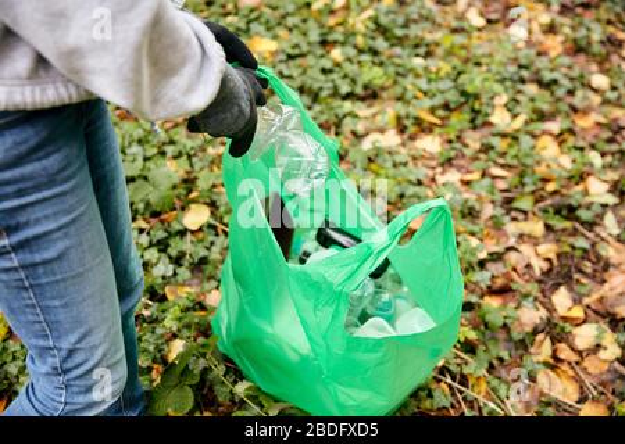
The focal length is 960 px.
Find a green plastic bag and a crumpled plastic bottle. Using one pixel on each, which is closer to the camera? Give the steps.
Green plastic bag: pixel (315, 293), depth: about 121.2 cm
Crumpled plastic bottle: pixel (290, 149), depth: about 134.7 cm
Compare the depths: 121.2 < 134.7
Closer: green plastic bag
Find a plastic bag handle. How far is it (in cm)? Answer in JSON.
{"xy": [300, 107], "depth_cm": 127.2}
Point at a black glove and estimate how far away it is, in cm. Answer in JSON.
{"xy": [234, 96], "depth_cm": 102.6}
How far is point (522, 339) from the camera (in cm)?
158.5
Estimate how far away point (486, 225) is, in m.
1.79
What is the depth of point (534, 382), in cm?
153.1
